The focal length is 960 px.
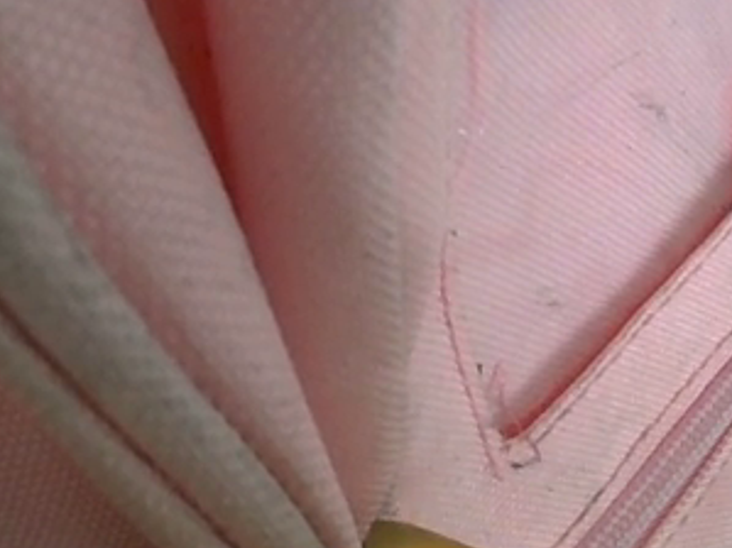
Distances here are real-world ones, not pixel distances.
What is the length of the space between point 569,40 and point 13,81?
4.03 inches

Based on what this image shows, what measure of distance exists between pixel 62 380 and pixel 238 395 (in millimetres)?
13

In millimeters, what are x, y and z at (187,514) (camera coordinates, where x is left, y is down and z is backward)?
(13, 17, -69)

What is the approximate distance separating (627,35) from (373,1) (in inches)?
3.58

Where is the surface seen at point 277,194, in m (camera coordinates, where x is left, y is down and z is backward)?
(0.007, -0.007, -0.081)

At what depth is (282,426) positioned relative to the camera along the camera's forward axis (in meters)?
0.073

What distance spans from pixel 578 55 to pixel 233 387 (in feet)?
0.313

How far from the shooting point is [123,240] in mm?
64

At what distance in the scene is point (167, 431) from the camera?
2.59 inches

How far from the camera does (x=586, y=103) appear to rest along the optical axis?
149 millimetres

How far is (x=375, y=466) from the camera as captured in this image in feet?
0.296

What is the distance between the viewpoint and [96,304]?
6.2 cm

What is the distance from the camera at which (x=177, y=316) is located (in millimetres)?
67

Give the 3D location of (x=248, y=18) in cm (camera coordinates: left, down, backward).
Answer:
(0.9, -2.1, -7.6)

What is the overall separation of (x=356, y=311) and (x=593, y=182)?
0.081 metres

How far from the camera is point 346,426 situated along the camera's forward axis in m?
0.088

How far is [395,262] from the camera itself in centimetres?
8.4
